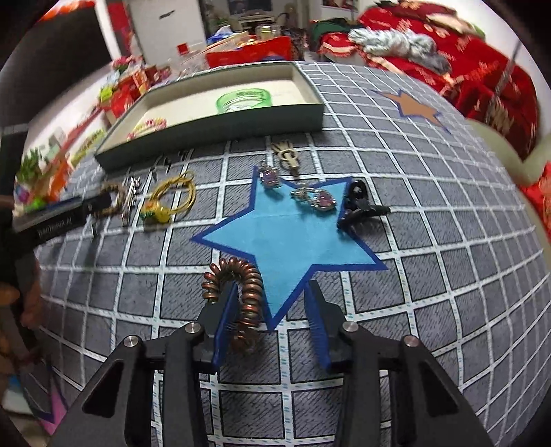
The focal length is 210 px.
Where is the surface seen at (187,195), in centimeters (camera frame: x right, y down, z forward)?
(-7.4, -3.6, 17.7)

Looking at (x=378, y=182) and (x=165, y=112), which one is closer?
(x=378, y=182)

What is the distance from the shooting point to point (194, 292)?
0.132 m

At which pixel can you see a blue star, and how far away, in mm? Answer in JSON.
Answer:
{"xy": [293, 241], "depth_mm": 146}

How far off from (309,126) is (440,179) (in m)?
0.156

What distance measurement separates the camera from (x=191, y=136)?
0.200m

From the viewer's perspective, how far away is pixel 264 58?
1.969 feet

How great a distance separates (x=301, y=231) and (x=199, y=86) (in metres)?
0.349

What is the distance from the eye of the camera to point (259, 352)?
0.363 feet

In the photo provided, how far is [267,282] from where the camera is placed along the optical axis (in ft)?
0.435

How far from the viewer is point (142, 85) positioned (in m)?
1.705

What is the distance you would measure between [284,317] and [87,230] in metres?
0.224

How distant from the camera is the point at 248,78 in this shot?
304mm

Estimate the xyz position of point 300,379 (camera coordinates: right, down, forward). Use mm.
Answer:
(17, 83, 100)

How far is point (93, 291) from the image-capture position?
13.5 cm

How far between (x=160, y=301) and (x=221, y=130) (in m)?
0.173

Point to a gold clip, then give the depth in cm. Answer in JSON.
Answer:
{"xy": [288, 155], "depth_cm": 18.7}

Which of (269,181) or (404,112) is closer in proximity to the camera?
(269,181)

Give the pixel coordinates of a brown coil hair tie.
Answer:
(241, 292)

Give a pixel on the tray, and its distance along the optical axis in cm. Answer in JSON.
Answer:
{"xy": [214, 120], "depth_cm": 18.7}

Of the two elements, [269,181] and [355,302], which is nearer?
[355,302]
